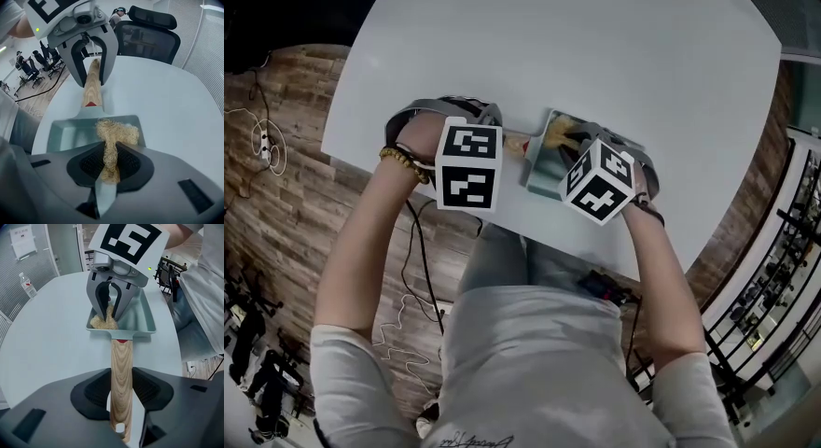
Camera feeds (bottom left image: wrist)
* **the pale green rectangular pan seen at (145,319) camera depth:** 18.3cm
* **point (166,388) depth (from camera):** 3.5cm
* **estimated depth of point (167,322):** 18.4cm
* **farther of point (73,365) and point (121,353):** point (73,365)
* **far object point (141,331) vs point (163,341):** point (163,341)
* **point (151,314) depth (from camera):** 15.4cm
